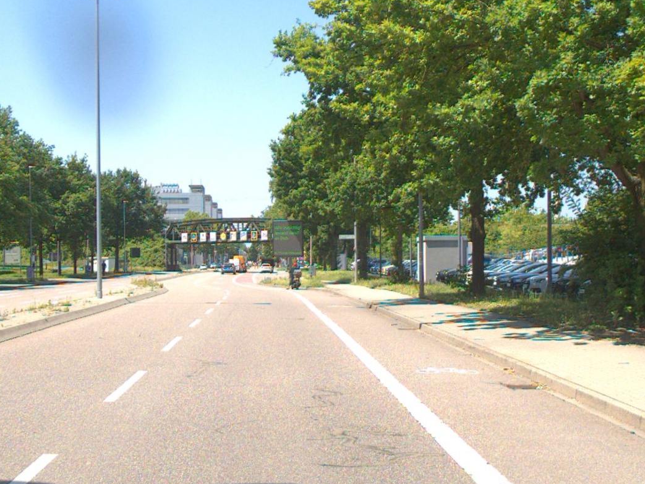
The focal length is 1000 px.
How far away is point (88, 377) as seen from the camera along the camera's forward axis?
1291 centimetres

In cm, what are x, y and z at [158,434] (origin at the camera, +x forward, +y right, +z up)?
(885, -147, -164)

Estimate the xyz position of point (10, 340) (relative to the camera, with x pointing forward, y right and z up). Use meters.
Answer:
(18.10, -5.72, -1.72)

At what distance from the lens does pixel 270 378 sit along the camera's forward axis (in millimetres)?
13217

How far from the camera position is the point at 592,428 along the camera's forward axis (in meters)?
9.56

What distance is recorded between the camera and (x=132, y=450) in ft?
26.6

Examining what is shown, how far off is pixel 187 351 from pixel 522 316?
10299 millimetres

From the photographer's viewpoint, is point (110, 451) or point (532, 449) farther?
point (532, 449)

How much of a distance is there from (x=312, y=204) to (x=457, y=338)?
50434 mm

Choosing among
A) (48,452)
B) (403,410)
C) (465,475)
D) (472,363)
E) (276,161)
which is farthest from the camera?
(276,161)

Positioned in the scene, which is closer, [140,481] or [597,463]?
[140,481]

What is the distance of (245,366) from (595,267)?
10115 mm

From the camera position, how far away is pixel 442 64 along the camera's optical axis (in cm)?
2391

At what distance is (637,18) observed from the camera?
619 inches

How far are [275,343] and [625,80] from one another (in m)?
7.84

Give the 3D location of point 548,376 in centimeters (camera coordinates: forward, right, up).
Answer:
(1322, 296, -169)

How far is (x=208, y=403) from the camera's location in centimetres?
1074

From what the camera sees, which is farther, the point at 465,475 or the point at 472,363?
the point at 472,363

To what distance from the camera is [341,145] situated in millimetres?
34324

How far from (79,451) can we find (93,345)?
32.3ft

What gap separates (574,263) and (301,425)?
1407cm

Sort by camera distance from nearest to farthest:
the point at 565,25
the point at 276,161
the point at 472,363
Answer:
1. the point at 472,363
2. the point at 565,25
3. the point at 276,161

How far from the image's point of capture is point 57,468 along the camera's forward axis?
7.16 meters
